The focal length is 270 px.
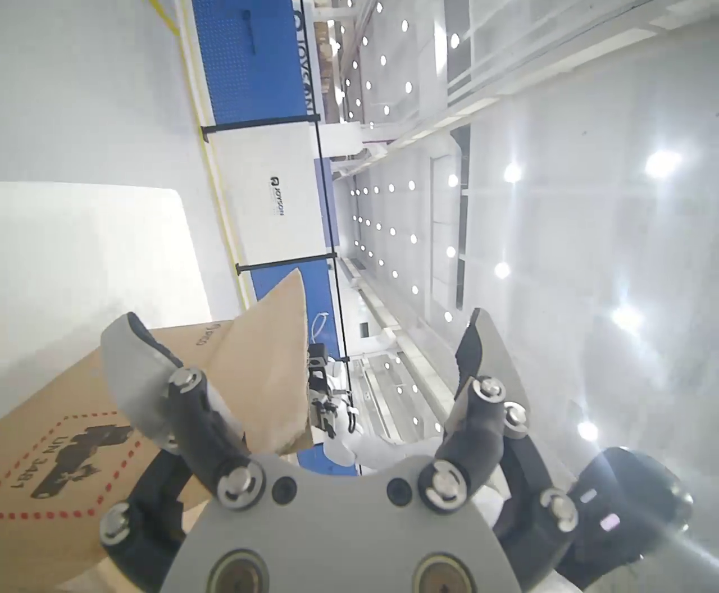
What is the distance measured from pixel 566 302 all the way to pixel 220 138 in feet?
17.146

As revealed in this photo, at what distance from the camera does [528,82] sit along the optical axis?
3666 millimetres

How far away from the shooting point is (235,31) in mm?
2296

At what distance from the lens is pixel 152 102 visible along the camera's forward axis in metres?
1.698

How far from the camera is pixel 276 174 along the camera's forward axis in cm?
270.6

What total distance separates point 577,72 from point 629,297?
3217 mm

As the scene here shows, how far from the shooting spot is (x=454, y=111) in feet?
15.018

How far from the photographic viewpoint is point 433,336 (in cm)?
676.6

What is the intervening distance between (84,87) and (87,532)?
1821 millimetres

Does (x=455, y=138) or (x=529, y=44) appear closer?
(x=529, y=44)

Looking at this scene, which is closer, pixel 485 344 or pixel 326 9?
pixel 485 344

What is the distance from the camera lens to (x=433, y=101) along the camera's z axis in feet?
15.383

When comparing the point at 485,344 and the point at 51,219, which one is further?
the point at 51,219

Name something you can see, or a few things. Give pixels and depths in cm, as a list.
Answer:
- box [185,343]: 31.6 cm

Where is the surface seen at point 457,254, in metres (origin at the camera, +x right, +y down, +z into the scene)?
(2.518, -1.036, 5.927)

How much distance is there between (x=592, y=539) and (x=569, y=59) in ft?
16.303

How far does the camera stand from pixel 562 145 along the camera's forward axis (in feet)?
12.481

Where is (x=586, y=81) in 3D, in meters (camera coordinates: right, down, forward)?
(3.360, -3.040, 3.339)
